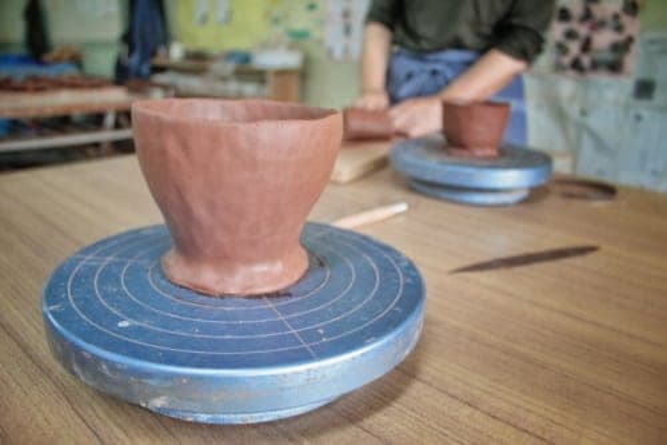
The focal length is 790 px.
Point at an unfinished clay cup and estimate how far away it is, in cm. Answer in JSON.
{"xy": [234, 187], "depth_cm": 41.9}
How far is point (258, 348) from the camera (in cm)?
39.4
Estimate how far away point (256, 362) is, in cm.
38.2
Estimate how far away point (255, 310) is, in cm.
42.8
